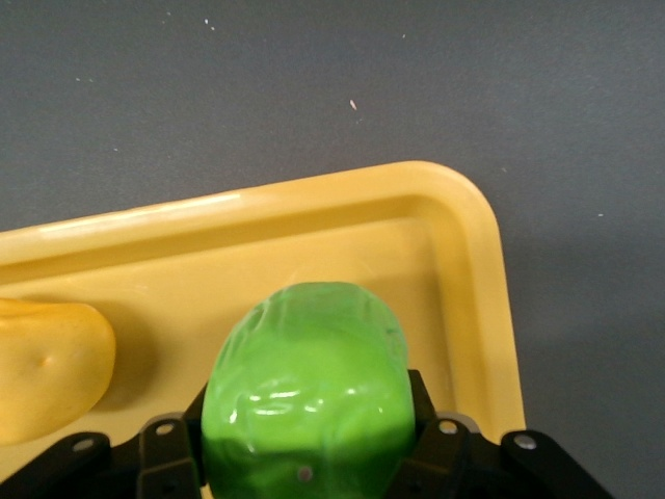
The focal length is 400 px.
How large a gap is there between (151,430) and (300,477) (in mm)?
45

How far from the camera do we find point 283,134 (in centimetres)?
20.0

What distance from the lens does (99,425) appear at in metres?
0.207

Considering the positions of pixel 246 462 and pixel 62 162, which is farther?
pixel 62 162

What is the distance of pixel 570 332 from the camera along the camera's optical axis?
20.7 centimetres

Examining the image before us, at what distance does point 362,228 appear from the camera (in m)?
0.199

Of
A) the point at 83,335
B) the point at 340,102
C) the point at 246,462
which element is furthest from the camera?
the point at 340,102

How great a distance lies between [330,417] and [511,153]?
0.530 feet

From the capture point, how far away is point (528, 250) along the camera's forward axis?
8.02 inches

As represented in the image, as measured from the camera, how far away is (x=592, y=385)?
209 millimetres

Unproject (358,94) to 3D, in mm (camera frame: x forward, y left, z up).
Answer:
(199, -12, 78)

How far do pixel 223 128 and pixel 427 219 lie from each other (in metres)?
0.110

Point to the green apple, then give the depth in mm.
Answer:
(307,386), 104 mm

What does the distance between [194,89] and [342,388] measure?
165mm

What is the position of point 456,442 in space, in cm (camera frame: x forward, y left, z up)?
(10.6, -3.2, -5.1)

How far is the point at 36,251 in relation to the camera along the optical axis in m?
0.176

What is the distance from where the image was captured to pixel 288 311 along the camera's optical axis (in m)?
0.123

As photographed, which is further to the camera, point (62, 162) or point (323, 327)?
point (62, 162)
